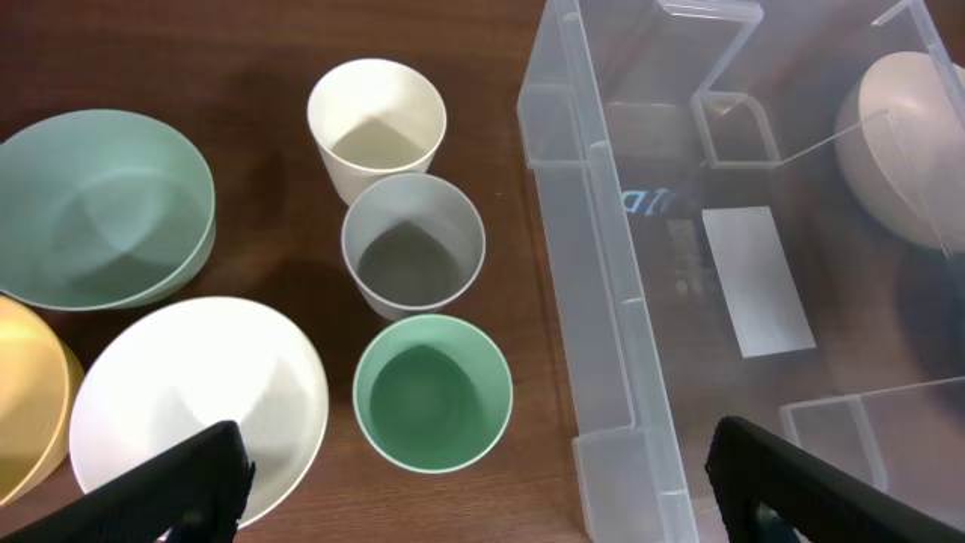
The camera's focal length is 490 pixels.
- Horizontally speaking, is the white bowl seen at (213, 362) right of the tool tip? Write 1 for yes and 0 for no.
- 0
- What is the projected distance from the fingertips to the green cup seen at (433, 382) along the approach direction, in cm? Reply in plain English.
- The forward offset of the green cup seen at (433, 382) from the gripper's fingertips along the approach axis is 18.2 cm.
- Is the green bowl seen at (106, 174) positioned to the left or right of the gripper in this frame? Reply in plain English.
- To bring the tool in line with the green bowl seen at (106, 174), nudge it left.
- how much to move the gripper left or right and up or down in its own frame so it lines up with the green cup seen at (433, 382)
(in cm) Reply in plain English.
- In the gripper's frame, pointing the fingers straight at the green cup seen at (433, 382) calls for a shift of 3.3 cm to the left and 13.0 cm down.
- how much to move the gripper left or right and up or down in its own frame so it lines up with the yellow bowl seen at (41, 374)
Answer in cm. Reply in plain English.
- Aligning the claw with the yellow bowl seen at (41, 374) in gripper coordinates takes 24.8 cm to the left and 9.8 cm down.
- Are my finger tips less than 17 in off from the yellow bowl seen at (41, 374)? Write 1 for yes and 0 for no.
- 1
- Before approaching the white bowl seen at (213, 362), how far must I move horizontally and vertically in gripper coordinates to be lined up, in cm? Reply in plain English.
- To center the white bowl seen at (213, 362) on the tool axis, the gripper moves 16.1 cm to the left and 10.3 cm down.
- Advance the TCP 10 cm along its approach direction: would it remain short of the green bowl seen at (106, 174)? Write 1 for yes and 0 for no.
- 1
